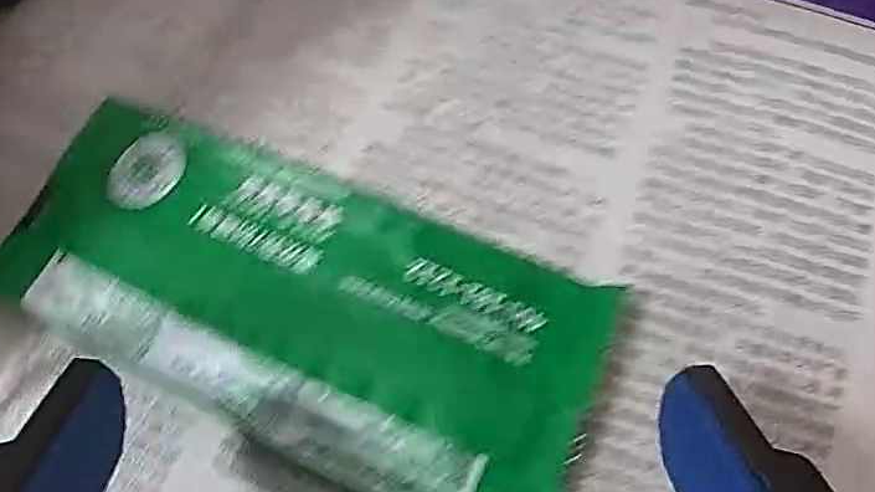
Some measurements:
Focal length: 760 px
How far away does the green packet sit from the point where this was shot? Report lengths in cm. Roughly is fine. Use a full sentence.
The green packet has a depth from the camera of 14 cm.
Tell me how wide the green packet is. Report lengths in cm. Roughly is fine. Use a full sentence.
The width across the green packet works out to 5 cm.
